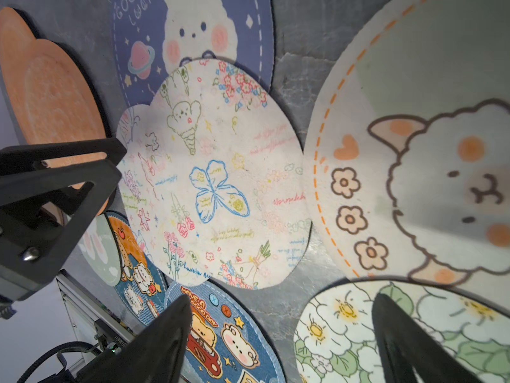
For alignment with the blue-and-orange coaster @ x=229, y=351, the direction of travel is left.
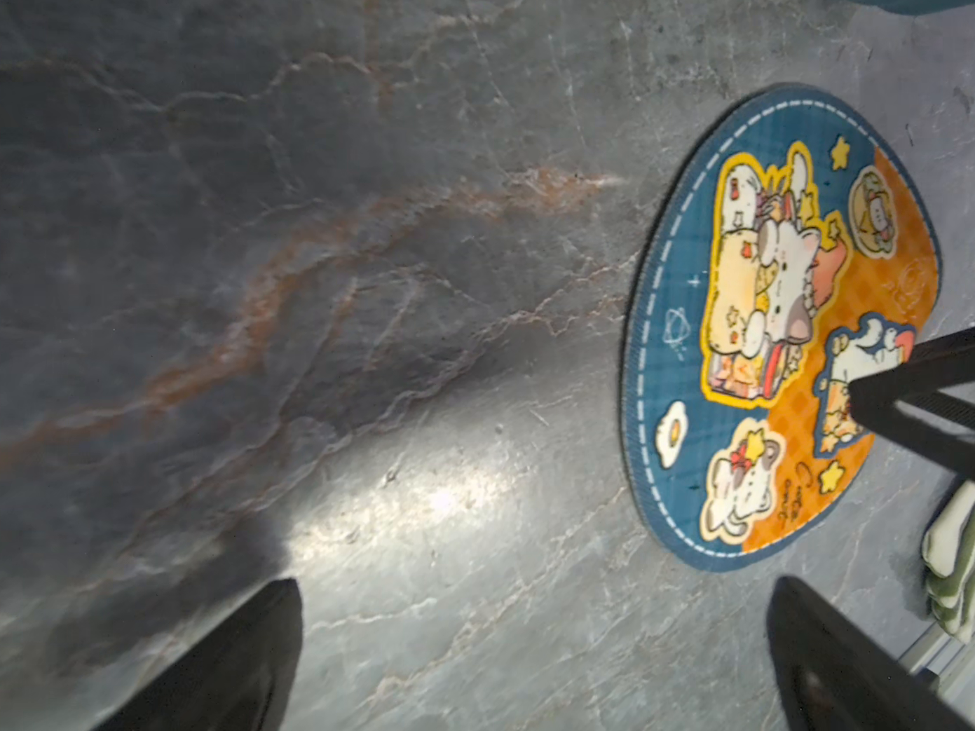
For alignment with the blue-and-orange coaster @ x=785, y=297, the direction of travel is right.
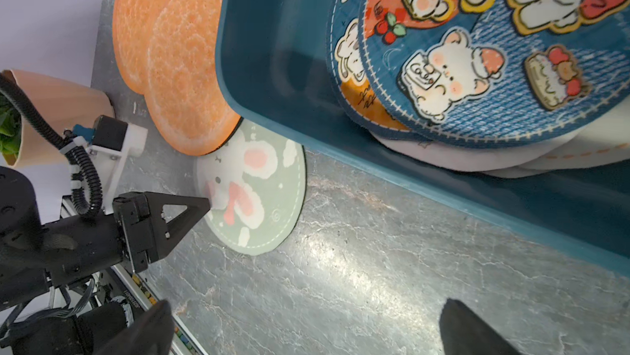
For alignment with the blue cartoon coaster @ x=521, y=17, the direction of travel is right.
